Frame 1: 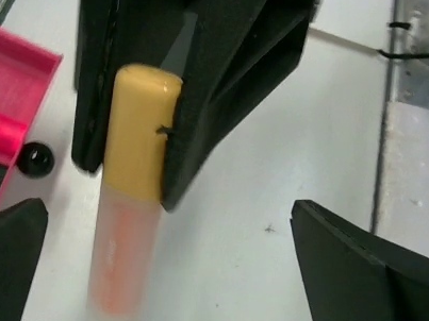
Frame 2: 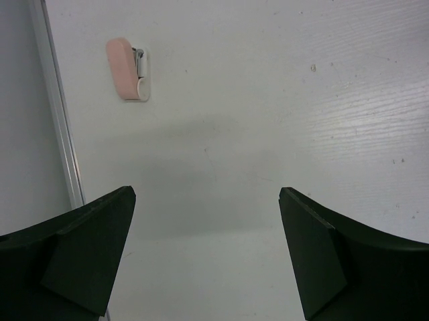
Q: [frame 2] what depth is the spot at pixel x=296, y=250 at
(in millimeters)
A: 121 millimetres.
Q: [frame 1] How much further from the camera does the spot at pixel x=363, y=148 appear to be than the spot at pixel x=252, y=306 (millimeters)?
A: 72 millimetres.
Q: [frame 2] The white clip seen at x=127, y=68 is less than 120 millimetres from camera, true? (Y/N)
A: N.
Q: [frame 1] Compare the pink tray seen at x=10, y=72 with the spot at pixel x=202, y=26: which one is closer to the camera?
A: The spot at pixel x=202, y=26.
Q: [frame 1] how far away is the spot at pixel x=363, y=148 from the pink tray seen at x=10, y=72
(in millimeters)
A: 391 millimetres.
